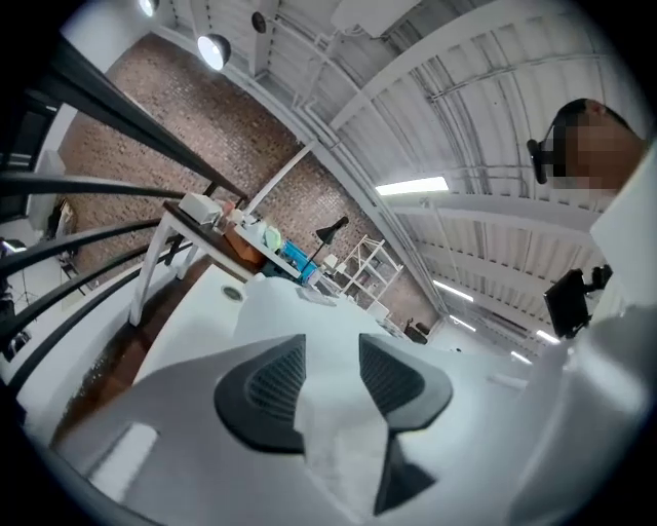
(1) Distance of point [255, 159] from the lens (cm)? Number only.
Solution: 226.2
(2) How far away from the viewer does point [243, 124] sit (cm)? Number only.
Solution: 198.7
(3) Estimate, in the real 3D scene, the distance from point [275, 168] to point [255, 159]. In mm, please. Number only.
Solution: 398
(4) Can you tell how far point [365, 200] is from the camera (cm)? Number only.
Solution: 327.4
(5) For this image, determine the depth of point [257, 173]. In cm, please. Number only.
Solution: 234.5
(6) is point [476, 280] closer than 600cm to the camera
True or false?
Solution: true
